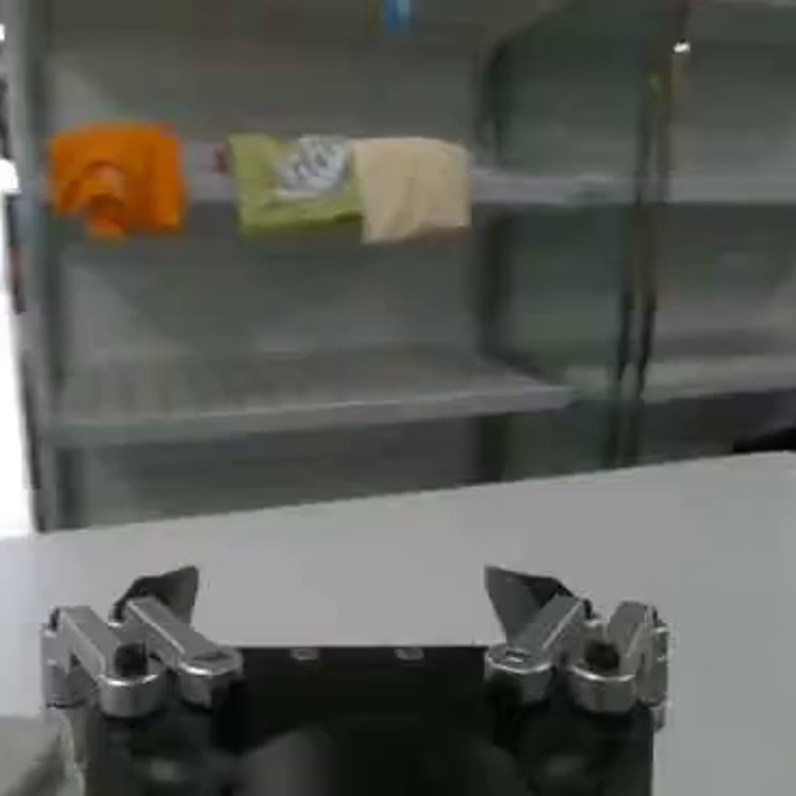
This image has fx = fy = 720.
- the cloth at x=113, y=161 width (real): 18.2 centimeters
